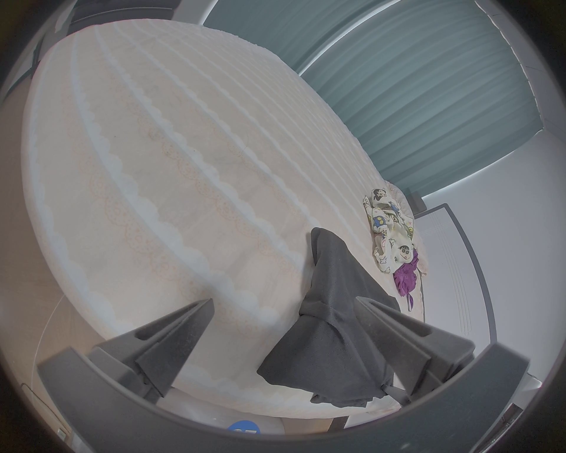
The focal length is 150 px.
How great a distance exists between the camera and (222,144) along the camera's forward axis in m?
0.17

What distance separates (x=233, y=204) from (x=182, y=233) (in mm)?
60

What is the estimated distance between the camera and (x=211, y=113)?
7.03 inches

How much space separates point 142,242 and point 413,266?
2.607ft

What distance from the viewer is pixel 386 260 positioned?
1.073ft

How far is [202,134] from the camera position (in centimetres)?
15.8

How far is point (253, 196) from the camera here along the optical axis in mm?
176

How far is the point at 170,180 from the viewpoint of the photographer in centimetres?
11.8

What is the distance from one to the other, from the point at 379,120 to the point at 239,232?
165.0cm

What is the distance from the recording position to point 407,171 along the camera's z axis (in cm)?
127.4

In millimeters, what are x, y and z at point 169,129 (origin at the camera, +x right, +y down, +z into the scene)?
(-129, -111, 130)

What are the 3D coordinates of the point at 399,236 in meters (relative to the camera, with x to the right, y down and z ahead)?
(0.365, 0.029, 0.407)

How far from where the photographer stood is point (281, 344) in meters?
0.12

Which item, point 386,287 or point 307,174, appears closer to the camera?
point 307,174

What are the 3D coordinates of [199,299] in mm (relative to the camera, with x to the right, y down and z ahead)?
(-65, 56, 102)

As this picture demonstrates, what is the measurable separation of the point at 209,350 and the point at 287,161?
0.27 metres

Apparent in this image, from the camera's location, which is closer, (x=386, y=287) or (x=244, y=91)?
(x=244, y=91)

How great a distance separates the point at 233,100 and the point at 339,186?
301mm

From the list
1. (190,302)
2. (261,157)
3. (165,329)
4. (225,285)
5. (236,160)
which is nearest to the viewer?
(165,329)

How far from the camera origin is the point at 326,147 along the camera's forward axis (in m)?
0.42

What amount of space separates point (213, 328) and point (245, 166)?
179 mm

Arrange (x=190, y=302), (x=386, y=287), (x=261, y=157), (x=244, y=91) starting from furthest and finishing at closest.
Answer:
(x=386, y=287)
(x=244, y=91)
(x=261, y=157)
(x=190, y=302)

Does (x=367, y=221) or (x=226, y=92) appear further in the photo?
(x=367, y=221)
